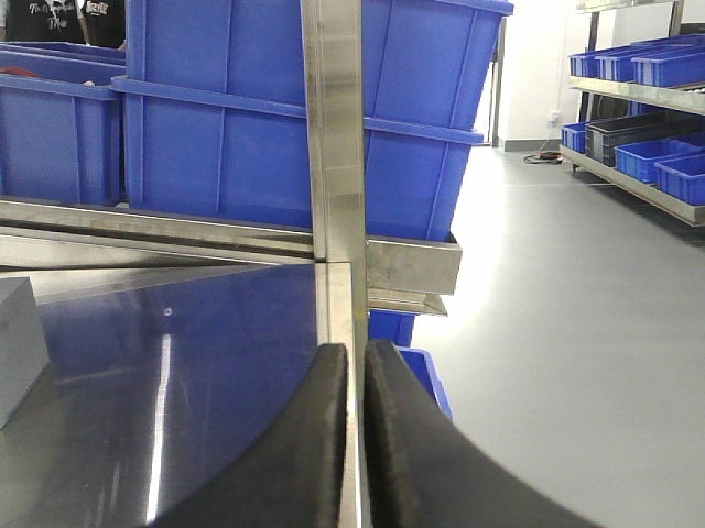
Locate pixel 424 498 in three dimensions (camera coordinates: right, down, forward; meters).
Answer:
(0.008, 0.029, 0.063)

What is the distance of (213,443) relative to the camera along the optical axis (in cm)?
36.2

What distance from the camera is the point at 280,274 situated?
2.083 feet

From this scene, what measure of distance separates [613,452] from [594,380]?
343 mm

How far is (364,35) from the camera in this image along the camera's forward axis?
0.662 metres

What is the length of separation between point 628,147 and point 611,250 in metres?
1.047

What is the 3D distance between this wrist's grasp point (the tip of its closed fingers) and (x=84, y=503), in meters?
0.276

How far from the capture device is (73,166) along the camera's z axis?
0.723m

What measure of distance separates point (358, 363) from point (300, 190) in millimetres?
313

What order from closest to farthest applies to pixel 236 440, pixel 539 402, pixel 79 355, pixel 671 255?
pixel 236 440 → pixel 79 355 → pixel 539 402 → pixel 671 255

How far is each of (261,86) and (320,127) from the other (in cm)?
13.0

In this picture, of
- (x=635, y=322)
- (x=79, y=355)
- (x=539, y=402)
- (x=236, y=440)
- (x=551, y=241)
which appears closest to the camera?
(x=236, y=440)

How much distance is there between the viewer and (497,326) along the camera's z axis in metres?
2.130

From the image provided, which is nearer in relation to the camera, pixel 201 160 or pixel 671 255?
pixel 201 160

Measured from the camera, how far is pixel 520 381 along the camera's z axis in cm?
178.0

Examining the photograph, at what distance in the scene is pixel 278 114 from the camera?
0.696m

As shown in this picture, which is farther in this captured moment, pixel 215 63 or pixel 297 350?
pixel 215 63

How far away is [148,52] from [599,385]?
1633 mm

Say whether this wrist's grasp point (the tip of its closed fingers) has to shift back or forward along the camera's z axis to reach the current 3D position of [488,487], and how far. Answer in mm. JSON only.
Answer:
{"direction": "back", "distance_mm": 54}

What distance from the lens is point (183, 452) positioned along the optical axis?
1.164 ft

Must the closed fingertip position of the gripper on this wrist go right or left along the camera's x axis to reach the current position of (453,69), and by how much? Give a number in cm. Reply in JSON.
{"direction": "right", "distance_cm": 12.5}

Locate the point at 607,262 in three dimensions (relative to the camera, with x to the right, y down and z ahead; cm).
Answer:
(124.5, 7.8, 270.3)

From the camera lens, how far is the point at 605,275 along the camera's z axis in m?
2.548

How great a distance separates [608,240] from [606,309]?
88.6 centimetres

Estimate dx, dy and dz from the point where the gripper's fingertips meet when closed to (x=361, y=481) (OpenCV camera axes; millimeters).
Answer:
(5, 118, 224)

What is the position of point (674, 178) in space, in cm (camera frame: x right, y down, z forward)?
(169.5, -36.0, 291.6)

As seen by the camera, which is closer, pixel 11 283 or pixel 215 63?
pixel 11 283
